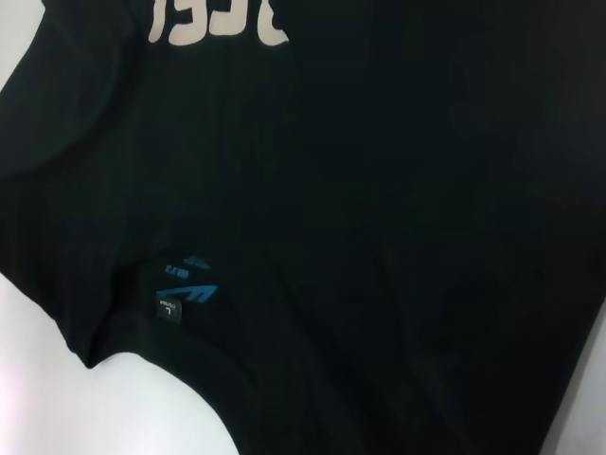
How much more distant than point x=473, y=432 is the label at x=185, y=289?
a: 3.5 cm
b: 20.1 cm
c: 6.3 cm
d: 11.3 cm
d
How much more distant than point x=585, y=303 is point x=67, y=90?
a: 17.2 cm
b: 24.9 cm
b
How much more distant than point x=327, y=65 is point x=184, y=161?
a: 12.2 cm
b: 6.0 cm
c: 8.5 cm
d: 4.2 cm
b
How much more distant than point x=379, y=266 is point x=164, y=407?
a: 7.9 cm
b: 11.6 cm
a
